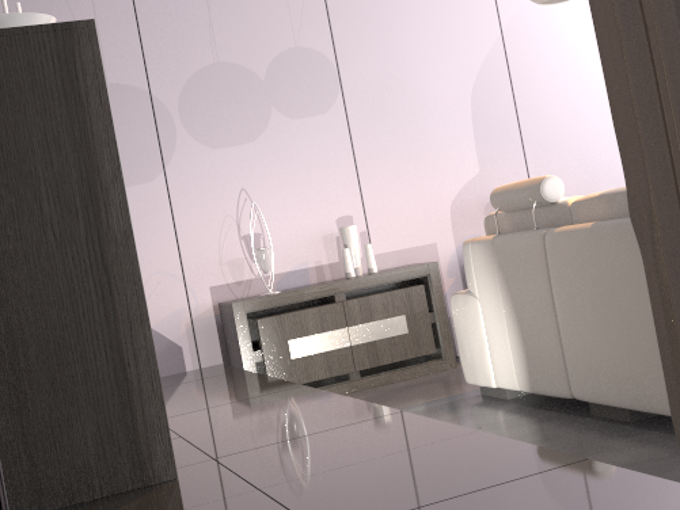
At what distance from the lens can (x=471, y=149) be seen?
6680mm

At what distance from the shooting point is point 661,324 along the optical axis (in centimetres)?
211

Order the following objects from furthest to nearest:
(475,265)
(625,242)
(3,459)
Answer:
(475,265) > (625,242) > (3,459)

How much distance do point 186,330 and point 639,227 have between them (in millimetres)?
4337

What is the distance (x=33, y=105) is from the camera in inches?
110

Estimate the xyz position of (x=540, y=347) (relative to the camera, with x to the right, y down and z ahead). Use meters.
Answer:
(0.72, 0.34, 4.31)

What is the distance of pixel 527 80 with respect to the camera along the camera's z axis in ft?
22.3

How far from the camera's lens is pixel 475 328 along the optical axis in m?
4.87

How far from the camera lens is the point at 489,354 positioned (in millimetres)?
4817

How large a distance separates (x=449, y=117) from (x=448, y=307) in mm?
1055

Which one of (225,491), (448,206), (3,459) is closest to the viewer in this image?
(225,491)

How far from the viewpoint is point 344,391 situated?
19.7 feet

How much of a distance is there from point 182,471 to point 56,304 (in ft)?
1.64

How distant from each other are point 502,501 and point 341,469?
0.61m

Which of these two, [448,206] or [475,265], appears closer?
[475,265]

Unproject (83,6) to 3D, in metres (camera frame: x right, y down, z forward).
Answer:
(-1.27, -1.25, 6.14)

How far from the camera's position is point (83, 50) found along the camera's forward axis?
2820 millimetres

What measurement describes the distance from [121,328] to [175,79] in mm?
3603

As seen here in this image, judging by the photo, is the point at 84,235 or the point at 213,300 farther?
the point at 213,300

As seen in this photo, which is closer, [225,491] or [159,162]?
[225,491]

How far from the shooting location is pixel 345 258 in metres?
6.18

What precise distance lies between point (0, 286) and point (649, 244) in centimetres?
145

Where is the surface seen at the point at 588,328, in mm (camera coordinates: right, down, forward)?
(819, 246, 3924)
